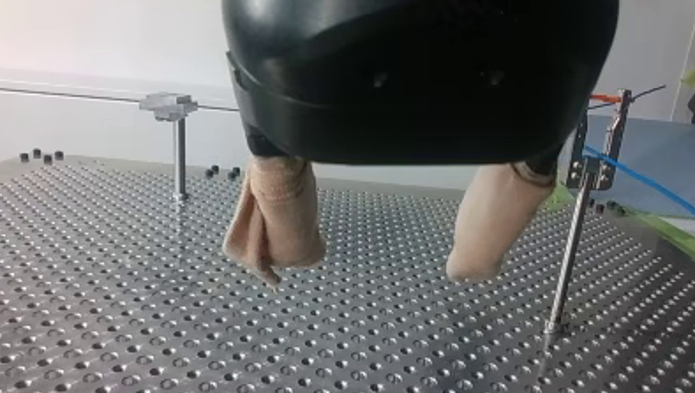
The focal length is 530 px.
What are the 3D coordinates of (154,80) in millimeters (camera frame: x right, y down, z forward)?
(-470, -283, 1331)

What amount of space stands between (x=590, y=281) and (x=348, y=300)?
0.23 m

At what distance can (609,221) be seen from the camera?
2.202 ft

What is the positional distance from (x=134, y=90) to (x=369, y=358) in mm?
1015

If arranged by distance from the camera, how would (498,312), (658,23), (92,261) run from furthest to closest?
1. (658,23)
2. (92,261)
3. (498,312)

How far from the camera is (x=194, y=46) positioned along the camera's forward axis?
1.31 m

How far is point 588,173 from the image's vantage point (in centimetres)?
34.8

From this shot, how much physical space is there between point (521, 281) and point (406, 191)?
284 millimetres

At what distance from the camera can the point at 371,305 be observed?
39.5cm

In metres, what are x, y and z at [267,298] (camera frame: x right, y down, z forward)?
(-0.058, 0.074, 0.387)

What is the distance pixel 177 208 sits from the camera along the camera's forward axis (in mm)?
565

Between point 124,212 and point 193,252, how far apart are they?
0.418 ft

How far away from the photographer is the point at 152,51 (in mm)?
1316

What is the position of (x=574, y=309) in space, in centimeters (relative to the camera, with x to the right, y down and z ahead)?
(17.8, 8.9, 41.7)

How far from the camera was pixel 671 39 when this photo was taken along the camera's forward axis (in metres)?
1.33

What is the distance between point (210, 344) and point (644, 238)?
20.25 inches

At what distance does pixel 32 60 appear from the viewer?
4.387 ft

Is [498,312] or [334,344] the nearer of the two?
[334,344]

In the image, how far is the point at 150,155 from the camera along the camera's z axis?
1.17 m

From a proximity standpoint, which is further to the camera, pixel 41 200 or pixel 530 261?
pixel 41 200

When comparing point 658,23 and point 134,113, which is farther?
point 658,23

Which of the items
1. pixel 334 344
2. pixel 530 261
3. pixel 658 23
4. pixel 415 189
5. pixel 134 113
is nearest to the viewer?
pixel 334 344

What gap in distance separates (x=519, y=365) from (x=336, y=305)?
0.430 ft
